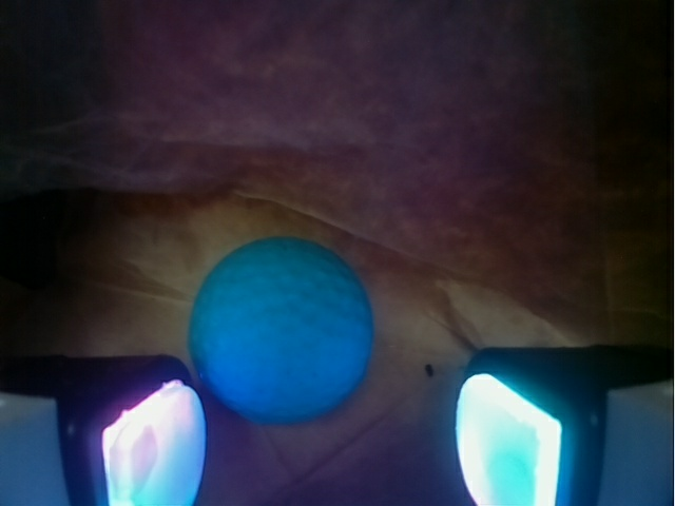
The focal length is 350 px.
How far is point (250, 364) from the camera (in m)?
0.07
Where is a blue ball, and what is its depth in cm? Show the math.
Pixel: (282, 322)
Opposite edges: (281, 237), (281, 423)
Span in pixels = 423 − 237 = 186 px
True span ≈ 3.9 cm
Distance = focal length × true span ÷ span in pixels = 350 × 3.9 ÷ 186 = 7.3 cm
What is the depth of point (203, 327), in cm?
7.1
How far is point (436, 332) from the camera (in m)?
0.10
